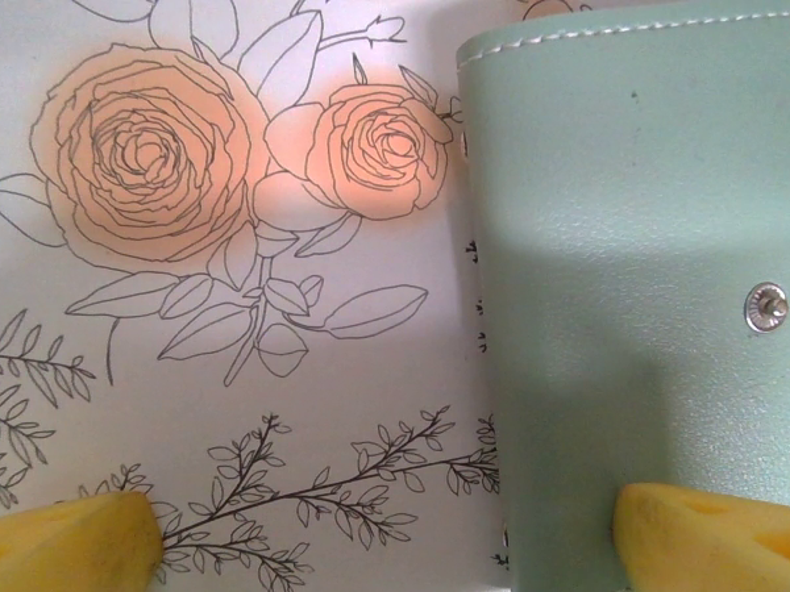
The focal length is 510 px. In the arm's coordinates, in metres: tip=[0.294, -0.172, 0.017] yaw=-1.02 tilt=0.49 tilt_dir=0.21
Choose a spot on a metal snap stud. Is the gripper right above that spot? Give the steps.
Metal snap stud: at (768, 308)
Going straight down, the gripper lands at: (392, 494)
Offset right in the image ≈ 0.063 m
Offset up in the image ≈ 0.035 m
Image right, in the arm's axes = (cos(yaw), sin(yaw)) = (cos(-1.02), sin(-1.02)) = (0.523, -0.852)
Image up, in the arm's axes = (-sin(yaw), cos(yaw)) = (0.852, 0.523)
Move = offset right × image right + offset up × image up = 0.063 × (0.523, -0.852) + 0.035 × (0.852, 0.523) = (0.063, -0.035) m
Target = tip + move = (0.294, -0.172) + (0.063, -0.035) = (0.357, -0.207) m
Length of the move = √(0.063² + (-0.035)²) = 0.072 m
Lined up (within 0.02 m)? 0.072 ≥ 0.02, so no
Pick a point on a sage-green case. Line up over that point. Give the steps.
Sage-green case: at (636, 134)
Going straight down, the gripper lands at: (392, 494)
Offset right in the image ≈ 0.037 m
Offset up in the image ≈ 0.063 m
Image right, in the arm's axes = (cos(yaw), sin(yaw)) = (cos(-1.02), sin(-1.02)) = (0.523, -0.852)
Image up, in the arm's axes = (-sin(yaw), cos(yaw)) = (0.852, 0.523)
Move = offset right × image right + offset up × image up = 0.037 × (0.523, -0.852) + 0.063 × (0.852, 0.523) = (0.073, 0.001) m
Target = tip + move = (0.294, -0.172) + (0.073, 0.001) = (0.367, -0.171) m
Length of the move = √(0.073² + 0.001²) = 0.073 m
Already lined up (within 0.02 m)? 0.073 ≥ 0.02, so no
